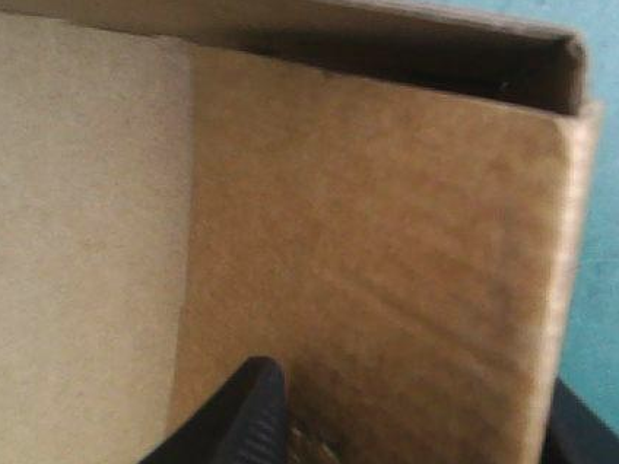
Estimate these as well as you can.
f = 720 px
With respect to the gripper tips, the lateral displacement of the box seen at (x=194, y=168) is 49 millimetres left.
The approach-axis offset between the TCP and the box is 69 millimetres.
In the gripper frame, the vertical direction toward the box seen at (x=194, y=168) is up.
